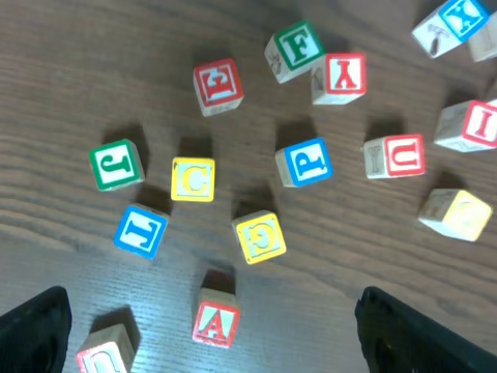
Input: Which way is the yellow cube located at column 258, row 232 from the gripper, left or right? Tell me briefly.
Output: Looks like right.
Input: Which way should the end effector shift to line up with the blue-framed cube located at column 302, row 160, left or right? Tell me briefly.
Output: Right, no doubt.
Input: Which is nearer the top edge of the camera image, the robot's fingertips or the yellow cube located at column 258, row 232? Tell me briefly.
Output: The yellow cube located at column 258, row 232 is closer to the top edge than the robot's fingertips.
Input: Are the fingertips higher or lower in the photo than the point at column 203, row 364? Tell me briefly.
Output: The fingertips are higher in the photo.
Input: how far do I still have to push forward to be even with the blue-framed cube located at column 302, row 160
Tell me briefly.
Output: About 0.155 m, forward only.
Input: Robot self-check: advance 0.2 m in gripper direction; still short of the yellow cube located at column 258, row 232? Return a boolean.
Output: False
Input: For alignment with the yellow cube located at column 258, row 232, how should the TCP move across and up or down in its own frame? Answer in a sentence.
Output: You'd move 0.034 m to the right and 0.062 m down.
